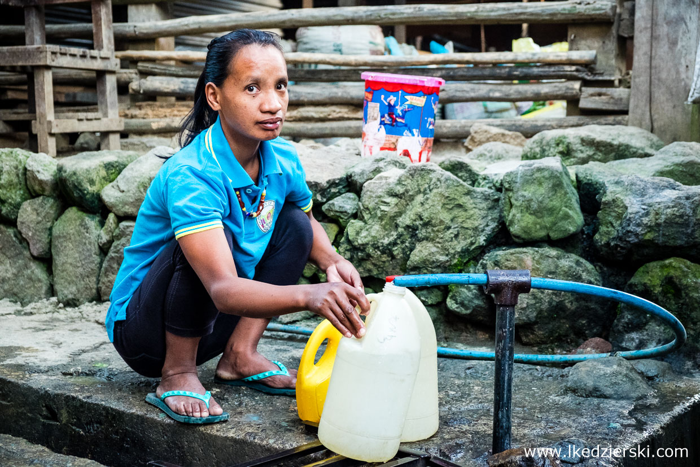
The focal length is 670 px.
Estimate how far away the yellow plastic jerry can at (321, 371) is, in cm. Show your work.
Opposite edges: (328, 320), (302, 420)
Actual size ~ 29.2 cm
Apparent size = sqrt((328 - 302)**2 + (420 - 320)**2) = 103 px
Depth = focal length * actual size / apparent size = 670 * 29.2 / 103 = 189.9 cm
